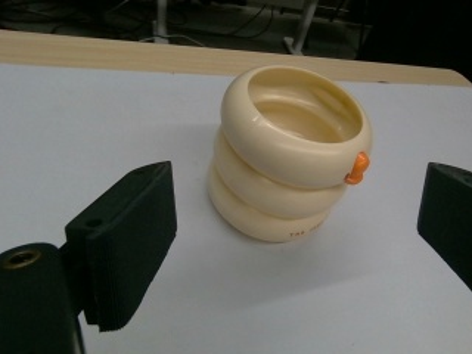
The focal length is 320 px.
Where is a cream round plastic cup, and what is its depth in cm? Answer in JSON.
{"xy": [295, 124], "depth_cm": 26.6}
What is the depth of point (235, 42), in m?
1.71
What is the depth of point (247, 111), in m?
0.19
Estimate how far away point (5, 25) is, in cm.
126.0
